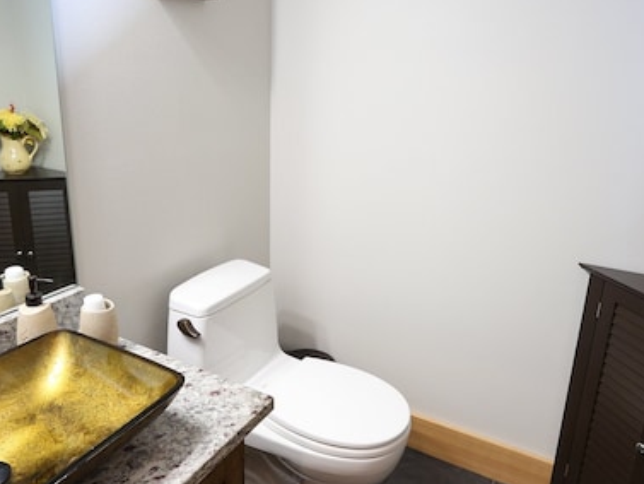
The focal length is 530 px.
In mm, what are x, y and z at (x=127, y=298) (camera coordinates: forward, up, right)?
(1540, -169, -587)

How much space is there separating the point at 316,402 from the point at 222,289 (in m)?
0.45

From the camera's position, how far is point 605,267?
168 centimetres

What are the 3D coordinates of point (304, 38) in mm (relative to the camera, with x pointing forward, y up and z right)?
(1905, 744, -67)

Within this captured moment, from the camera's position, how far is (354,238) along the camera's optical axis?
205 centimetres

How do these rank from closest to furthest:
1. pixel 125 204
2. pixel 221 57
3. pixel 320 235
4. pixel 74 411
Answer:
pixel 74 411 < pixel 125 204 < pixel 221 57 < pixel 320 235

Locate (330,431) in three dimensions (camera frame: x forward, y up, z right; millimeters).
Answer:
(1520, -534, 18)

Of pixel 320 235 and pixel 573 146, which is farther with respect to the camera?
pixel 320 235

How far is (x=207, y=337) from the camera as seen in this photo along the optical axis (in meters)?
1.58

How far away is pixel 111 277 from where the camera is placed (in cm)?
147

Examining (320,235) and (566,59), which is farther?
(320,235)

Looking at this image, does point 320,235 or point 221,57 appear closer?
point 221,57

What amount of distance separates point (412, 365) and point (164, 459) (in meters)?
1.38

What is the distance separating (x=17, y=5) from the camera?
107cm

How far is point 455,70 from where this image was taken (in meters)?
1.72

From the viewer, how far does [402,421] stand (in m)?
1.60

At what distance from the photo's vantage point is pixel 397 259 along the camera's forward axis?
199 centimetres

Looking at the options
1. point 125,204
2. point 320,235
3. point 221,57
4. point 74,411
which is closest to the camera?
point 74,411

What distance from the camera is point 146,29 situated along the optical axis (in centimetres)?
142

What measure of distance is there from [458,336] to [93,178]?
1.36 metres

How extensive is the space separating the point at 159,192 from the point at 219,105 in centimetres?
40

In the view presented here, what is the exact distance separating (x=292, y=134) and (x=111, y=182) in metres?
0.83

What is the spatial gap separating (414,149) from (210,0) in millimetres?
835
